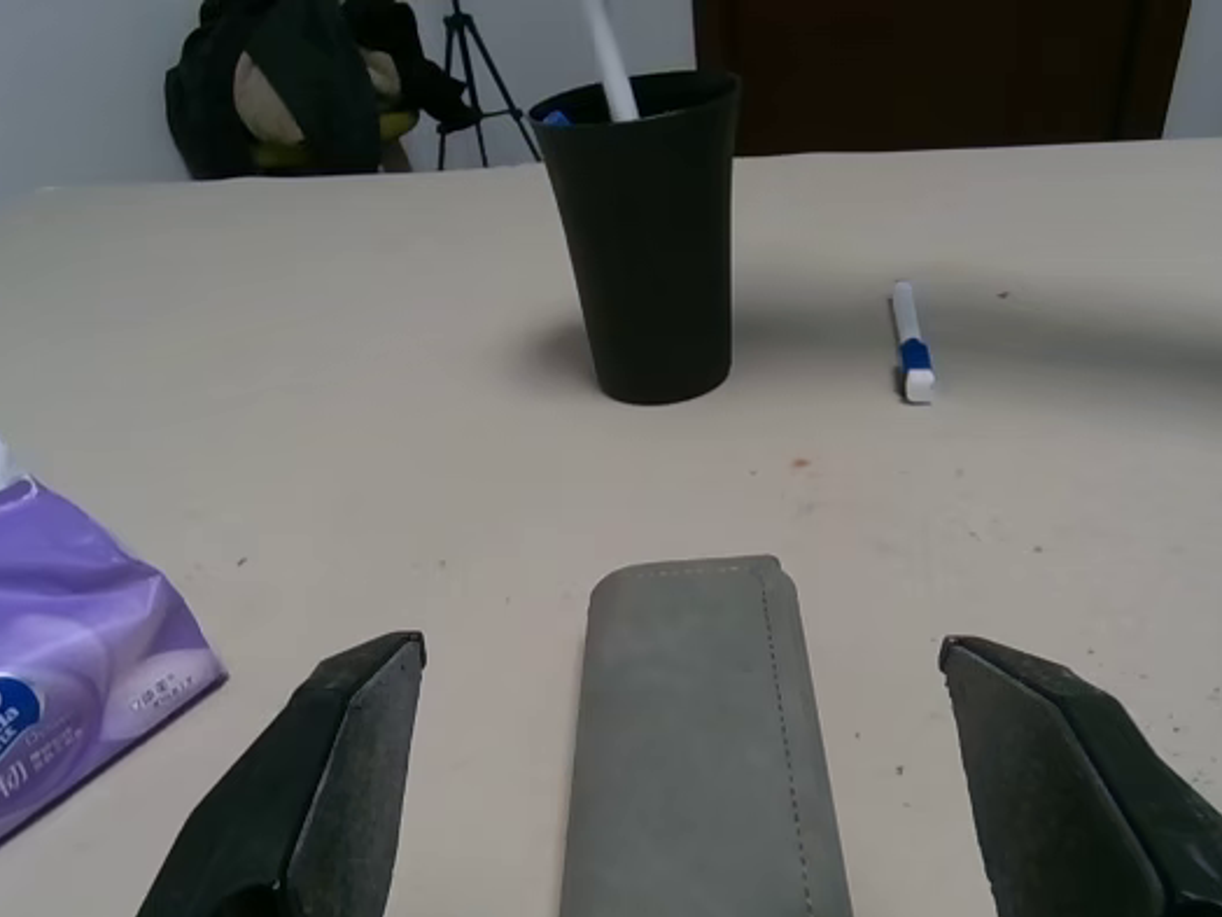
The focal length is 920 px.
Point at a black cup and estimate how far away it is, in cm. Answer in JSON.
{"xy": [637, 185], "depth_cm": 32.4}
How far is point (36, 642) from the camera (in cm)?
23.7
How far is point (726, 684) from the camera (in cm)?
21.7
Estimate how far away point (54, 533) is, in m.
0.254
